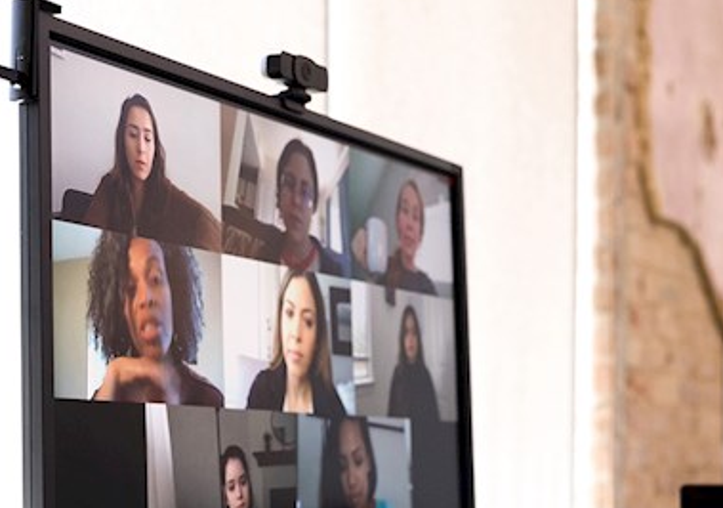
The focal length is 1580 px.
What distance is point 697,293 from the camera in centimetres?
468

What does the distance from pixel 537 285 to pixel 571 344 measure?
273mm

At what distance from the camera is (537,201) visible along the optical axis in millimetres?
3793

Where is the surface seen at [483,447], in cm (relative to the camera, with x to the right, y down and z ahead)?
(27, 42, 343)

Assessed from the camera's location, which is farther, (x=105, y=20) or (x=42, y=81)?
(x=105, y=20)

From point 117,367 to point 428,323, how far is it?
542mm

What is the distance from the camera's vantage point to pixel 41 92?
1.30 metres

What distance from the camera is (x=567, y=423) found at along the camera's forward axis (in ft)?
12.8

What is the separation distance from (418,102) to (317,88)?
1581 mm

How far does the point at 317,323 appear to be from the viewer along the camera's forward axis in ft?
5.27

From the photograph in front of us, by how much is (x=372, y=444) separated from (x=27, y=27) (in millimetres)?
603

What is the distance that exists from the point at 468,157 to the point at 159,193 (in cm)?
207

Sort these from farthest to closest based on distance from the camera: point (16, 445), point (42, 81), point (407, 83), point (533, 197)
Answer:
1. point (533, 197)
2. point (407, 83)
3. point (16, 445)
4. point (42, 81)

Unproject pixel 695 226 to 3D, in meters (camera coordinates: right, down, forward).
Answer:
(0.98, -0.08, 4.59)

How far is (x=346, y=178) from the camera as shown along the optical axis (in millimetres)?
1682

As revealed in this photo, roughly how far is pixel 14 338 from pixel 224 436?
750mm

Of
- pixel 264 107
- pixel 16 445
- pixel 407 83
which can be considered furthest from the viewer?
pixel 407 83

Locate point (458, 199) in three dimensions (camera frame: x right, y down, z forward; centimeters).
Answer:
(12, -7, 190)

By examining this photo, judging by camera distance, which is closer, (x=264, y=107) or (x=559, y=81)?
(x=264, y=107)

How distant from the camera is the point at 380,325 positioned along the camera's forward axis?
67.4 inches

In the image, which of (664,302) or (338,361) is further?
(664,302)

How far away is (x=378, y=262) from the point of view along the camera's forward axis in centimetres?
173

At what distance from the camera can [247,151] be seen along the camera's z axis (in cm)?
153
